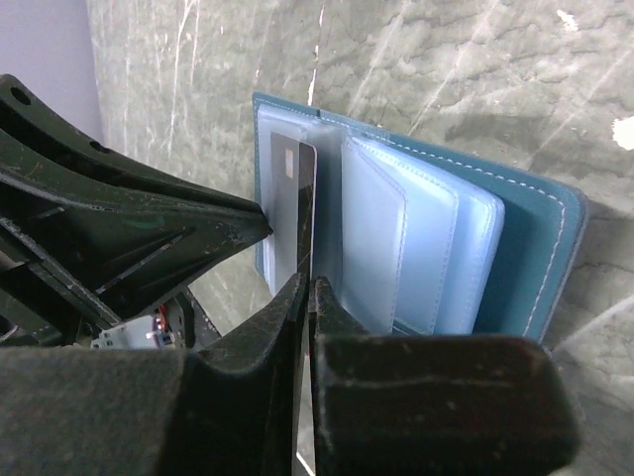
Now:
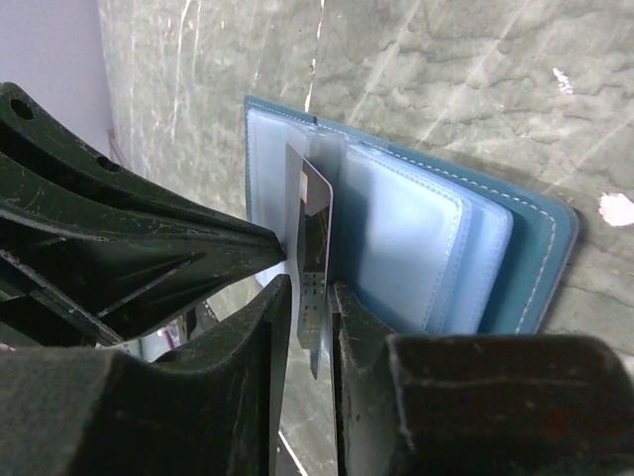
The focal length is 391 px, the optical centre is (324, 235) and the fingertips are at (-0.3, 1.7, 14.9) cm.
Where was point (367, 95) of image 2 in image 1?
[372, 71]
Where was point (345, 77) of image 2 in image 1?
[349, 58]
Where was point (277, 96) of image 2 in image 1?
[280, 89]
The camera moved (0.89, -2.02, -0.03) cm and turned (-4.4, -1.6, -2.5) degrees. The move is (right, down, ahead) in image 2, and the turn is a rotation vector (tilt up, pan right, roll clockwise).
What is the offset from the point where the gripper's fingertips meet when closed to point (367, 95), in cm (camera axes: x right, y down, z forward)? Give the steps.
Same point in image 1: (372, 71)
Lens distortion: small
Without the rotation = (372, 71) rotated by (4.4, 1.6, 2.5) degrees = (393, 36)
Parallax in y = 36 - 95 = -59 px
Pixels from centre = 36 - 235 = -199 px
Depth = (focal length * move down - pixels from centre * move ahead) / parallax = (391 * (-2.02) - (-199) * (-0.03)) / (-59) = (-789.82 - 5.97) / (-59) = -795.79 / (-59) = 13.5 cm
Right of the camera = (x - centre x) * depth / focal length = (367 - 324) * 13.5 / 391 = 1.5 cm
Down from the camera = (y - centre y) * depth / focal length = (95 - 235) * 13.5 / 391 = -4.8 cm
From the fingertips = (right, down, depth) - fingertips = (1.5, -4.8, 13.5) - (-0.3, 1.7, 14.9) = (1.8, -6.5, -1.4) cm
Between the fingers? no
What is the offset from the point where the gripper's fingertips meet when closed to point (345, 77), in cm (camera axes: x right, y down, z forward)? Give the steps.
Same point in image 1: (349, 58)
Lens distortion: small
Without the rotation = (349, 58) rotated by (4.4, 1.6, 2.5) degrees = (370, 22)
Parallax in y = 22 - 77 = -55 px
Pixels from centre = 22 - 235 = -213 px
Depth = (focal length * move down - pixels from centre * move ahead) / parallax = (391 * (-2.02) - (-213) * (-0.03)) / (-55) = (-789.82 - 6.39) / (-55) = -796.21 / (-55) = 14.5 cm
Right of the camera = (x - centre x) * depth / focal length = (345 - 324) * 14.5 / 391 = 0.8 cm
Down from the camera = (y - centre y) * depth / focal length = (77 - 235) * 14.5 / 391 = -5.9 cm
From the fingertips = (right, down, depth) - fingertips = (0.8, -5.9, 14.5) - (-0.3, 1.7, 14.9) = (1.1, -7.6, -0.4) cm
Between the fingers? no
